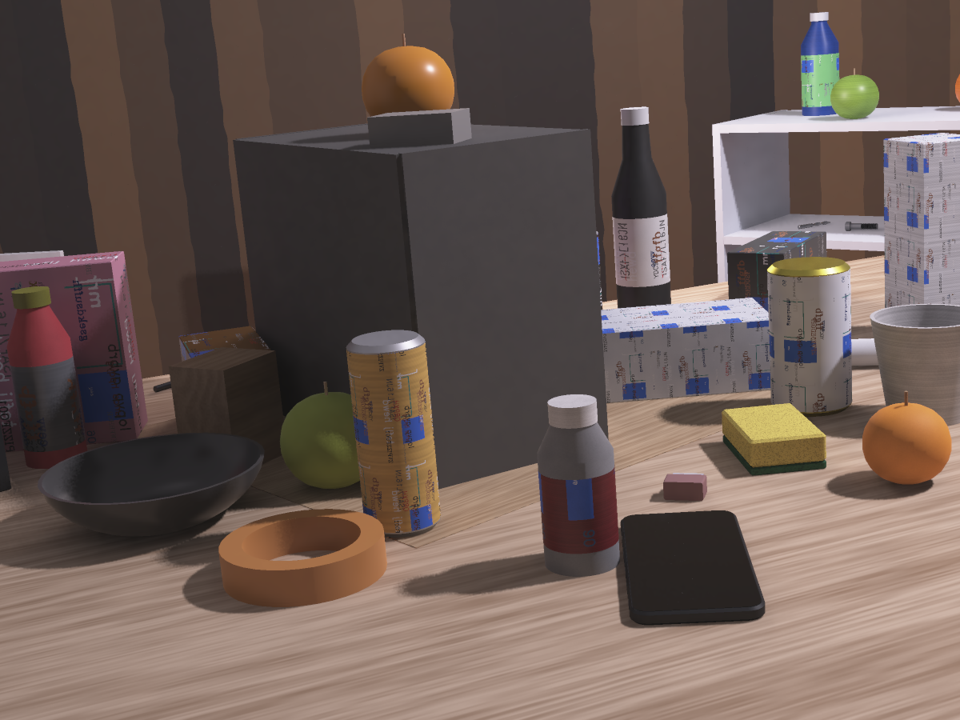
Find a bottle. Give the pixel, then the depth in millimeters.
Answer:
[578,490], 828 millimeters

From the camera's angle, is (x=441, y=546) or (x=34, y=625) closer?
(x=34, y=625)

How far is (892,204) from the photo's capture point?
1.32 m

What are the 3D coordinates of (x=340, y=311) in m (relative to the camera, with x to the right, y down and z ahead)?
(-0.111, -0.039, 1.094)

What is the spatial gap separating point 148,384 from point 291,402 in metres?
0.25

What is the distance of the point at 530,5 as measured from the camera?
3856mm

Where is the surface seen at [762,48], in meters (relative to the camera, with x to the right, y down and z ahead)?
(0.816, -0.899, 3.952)

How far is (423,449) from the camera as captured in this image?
91.9cm

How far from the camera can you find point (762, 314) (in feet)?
3.97

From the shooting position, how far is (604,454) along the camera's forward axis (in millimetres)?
831

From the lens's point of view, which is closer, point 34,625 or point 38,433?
point 34,625

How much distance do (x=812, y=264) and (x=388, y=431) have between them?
41.0 cm

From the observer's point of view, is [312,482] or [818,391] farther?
[818,391]

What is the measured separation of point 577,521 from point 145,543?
320 mm

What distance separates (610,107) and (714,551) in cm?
322.5

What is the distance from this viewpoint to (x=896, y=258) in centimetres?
133.1

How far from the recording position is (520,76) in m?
3.90

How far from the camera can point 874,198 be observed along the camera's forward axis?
409.0 centimetres

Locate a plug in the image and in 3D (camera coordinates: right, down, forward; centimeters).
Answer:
[685, 486], at (14.3, 8.8, 95.3)
